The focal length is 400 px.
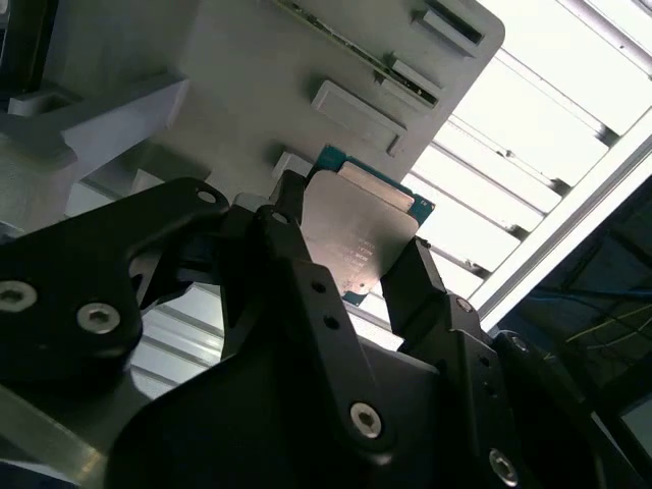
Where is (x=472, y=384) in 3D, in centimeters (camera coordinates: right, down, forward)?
(3.0, 2.9, 8.1)

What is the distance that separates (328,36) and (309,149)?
6.5cm

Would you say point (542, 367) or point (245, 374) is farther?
point (542, 367)

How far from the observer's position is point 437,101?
8.43 inches

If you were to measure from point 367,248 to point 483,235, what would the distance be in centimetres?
17.3

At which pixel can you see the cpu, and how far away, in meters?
(351,250), 0.145 meters

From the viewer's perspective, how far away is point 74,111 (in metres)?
0.144

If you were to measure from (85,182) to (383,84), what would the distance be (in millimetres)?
208

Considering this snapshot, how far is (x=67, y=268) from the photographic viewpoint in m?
0.067

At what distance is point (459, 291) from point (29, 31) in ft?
1.047

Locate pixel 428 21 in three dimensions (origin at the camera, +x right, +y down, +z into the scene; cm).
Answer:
(5.1, -10.8, 19.6)

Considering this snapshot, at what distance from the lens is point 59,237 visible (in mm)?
72

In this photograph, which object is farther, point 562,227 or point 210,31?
point 562,227

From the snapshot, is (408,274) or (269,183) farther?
(269,183)

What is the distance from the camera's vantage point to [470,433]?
0.226ft

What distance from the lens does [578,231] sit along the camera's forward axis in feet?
0.923

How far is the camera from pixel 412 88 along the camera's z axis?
21.5 cm

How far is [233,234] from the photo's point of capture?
0.104m
